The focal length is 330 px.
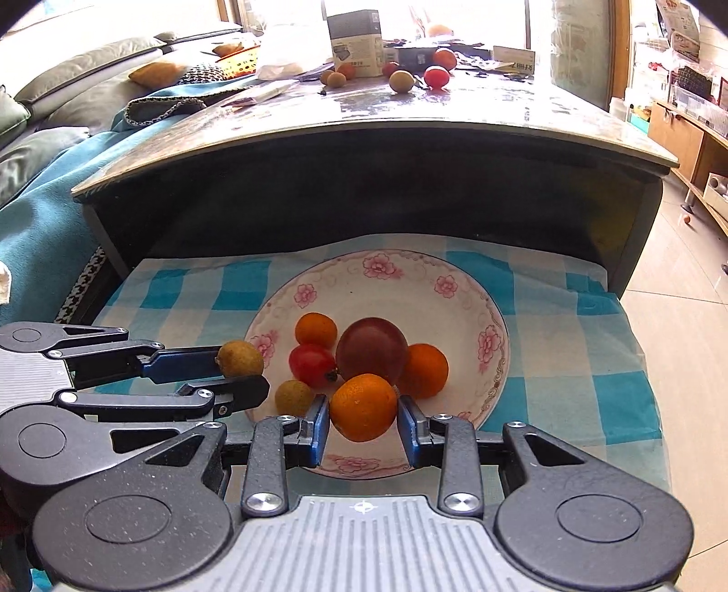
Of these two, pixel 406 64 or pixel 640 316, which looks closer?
pixel 406 64

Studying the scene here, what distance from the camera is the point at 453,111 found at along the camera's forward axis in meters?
0.209

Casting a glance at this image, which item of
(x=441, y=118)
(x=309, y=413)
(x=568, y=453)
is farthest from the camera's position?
(x=441, y=118)

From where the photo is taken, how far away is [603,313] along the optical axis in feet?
0.758

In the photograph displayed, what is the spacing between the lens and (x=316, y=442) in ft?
0.324

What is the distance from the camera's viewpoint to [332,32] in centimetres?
41.3

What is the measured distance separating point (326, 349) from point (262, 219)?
0.500 ft

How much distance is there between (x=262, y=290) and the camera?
312 mm

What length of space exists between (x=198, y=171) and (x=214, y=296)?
0.126 m

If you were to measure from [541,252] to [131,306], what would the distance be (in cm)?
44.3

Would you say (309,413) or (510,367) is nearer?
(309,413)

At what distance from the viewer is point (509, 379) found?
0.218 m

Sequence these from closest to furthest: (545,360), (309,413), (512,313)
(309,413), (545,360), (512,313)

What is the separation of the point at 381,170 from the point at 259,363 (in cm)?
17.1

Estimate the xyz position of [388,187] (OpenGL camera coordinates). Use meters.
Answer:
(0.020, 0.108, -0.258)

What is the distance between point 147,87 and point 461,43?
1102 millimetres

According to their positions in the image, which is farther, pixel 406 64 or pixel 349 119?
pixel 406 64

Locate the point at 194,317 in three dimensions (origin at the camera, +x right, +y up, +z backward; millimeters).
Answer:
(-170, 4, -309)

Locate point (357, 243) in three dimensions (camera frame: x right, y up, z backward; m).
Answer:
(-0.006, 0.071, -0.300)

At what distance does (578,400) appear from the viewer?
0.196 meters

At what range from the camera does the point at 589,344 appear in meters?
0.220

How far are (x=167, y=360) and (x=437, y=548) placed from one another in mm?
163

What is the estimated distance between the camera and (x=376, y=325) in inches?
7.17
